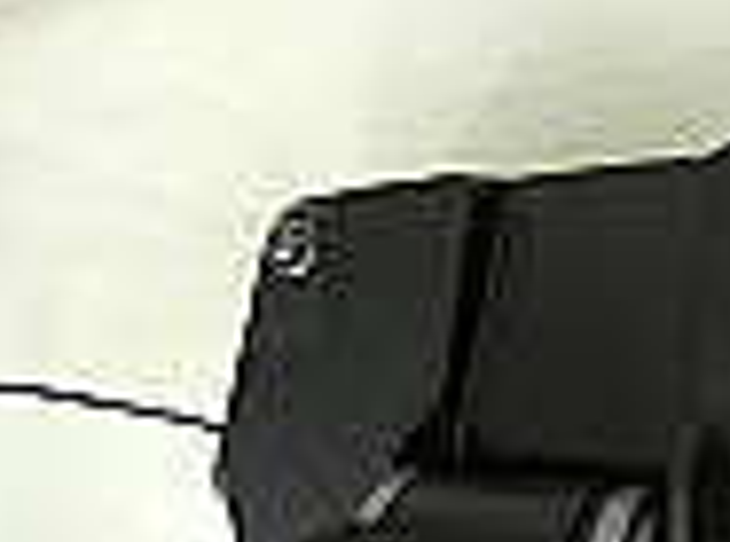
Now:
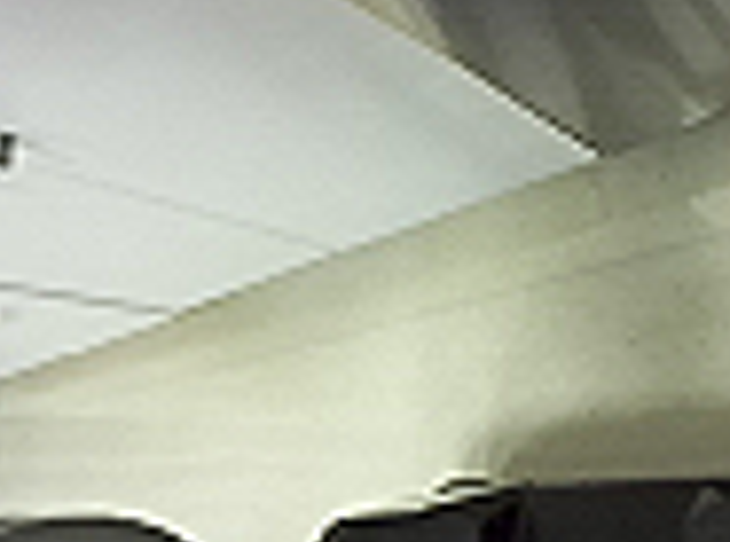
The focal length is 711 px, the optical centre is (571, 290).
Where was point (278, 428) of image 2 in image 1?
[192, 189]
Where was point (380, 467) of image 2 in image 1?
hidden
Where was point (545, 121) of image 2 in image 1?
out of view
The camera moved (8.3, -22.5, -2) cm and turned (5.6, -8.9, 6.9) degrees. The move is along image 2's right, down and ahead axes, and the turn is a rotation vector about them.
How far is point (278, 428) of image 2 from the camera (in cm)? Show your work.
Same point in image 1: (192, 189)
Lens distortion: small
With the camera's turn undone = (192, 189) rotated by (-5.6, 8.9, -6.9) degrees = (321, 300)
Shift in y = 300 - 428 = -128 px
Pixels from centre = 300 - 290 = 10 px
Depth = (focal length * move down - pixels from centre * move ahead) / shift = (711 * (-22.5) - 10 * (-2)) / (-128) = (-15997.5 - (-20)) / (-128) = -15977.5 / (-128) = 124.8 cm
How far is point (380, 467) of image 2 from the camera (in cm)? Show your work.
Same point in image 1: hidden, so can't triangulate
Depth ≈ 107.0 cm
